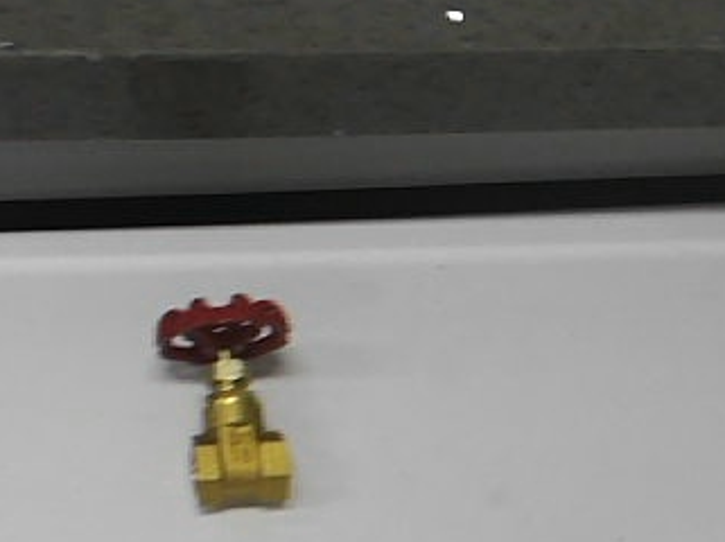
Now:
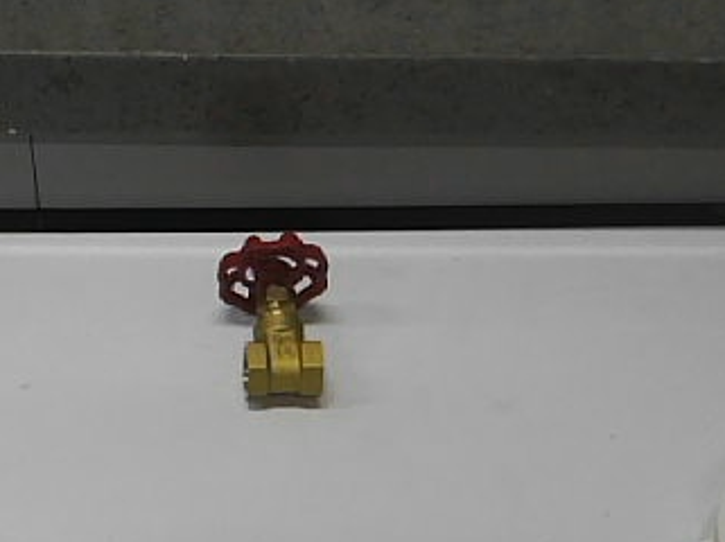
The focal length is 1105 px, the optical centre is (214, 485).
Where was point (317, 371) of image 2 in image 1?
[280, 479]
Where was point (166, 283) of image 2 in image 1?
[89, 315]
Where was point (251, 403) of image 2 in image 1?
[202, 505]
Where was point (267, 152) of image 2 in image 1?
[208, 150]
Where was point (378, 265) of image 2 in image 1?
[347, 280]
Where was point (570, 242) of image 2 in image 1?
[574, 239]
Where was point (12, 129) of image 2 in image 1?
out of view
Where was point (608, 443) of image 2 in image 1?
out of view
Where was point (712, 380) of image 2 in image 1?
out of view
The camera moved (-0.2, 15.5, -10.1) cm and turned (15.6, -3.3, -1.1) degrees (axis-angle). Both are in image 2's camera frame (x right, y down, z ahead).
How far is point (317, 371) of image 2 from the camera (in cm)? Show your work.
In image 1: (280, 479)
Lens distortion: small
Without the rotation = (280, 479) rotated by (-15.6, 3.3, 1.1) degrees = (345, 790)
Shift in y = 790 − 371 = 419 px
Pixels from centre = 790 − 485 = 305 px
Depth = (focal length × move down − pixels from centre × move ahead) ÷ shift = (1105 × 15.5 − 305 × (-10.1)) ÷ 419 = (17127.5 − (-3080.5)) ÷ 419 = 20208 ÷ 419 = 48.2 cm
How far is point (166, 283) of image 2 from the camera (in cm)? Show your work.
In image 1: (89, 315)
Lens distortion: small
Without the rotation = (89, 315) rotated by (-15.6, 3.3, 1.1) degrees = (154, 616)
Shift in y = 616 − 283 = 333 px
Pixels from centre = 616 − 485 = 131 px
Depth = (focal length × move down − pixels from centre × move ahead) ÷ shift = (1105 × 15.5 − 131 × (-10.1)) ÷ 333 = (17127.5 − (-1323.1)) ÷ 333 = 18450.6 ÷ 333 = 55.4 cm
